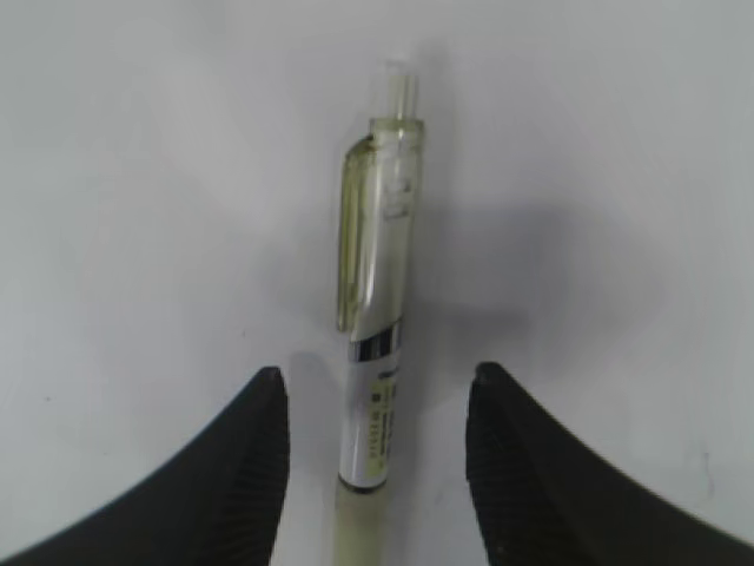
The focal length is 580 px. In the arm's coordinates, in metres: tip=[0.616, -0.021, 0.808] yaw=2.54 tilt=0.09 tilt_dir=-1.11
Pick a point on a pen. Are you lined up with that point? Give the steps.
Pen: pixel (377, 342)
Where the gripper would land: (375, 366)
Offset right in the picture ≈ 0.001 m
Offset up in the picture ≈ 0.006 m
Picture right, in the arm's axes = (cos(yaw), sin(yaw)) = (cos(2.54), sin(2.54)) = (-0.824, 0.566)
Picture up, in the arm's axes = (-sin(yaw), cos(yaw)) = (-0.566, -0.824)
Move = offset right × picture right + offset up × picture up = 0.001 × (-0.824, 0.566) + 0.006 × (-0.566, -0.824) = (-0.004, -0.004) m
New position = tip + move = (0.616, -0.021) + (-0.004, -0.004) = (0.612, -0.025) m
Length of the move = √((-0.004)² + (-0.004)²) = 0.006 m
Lined up (within 0.02 m)? 0.006 < 0.02, so yes
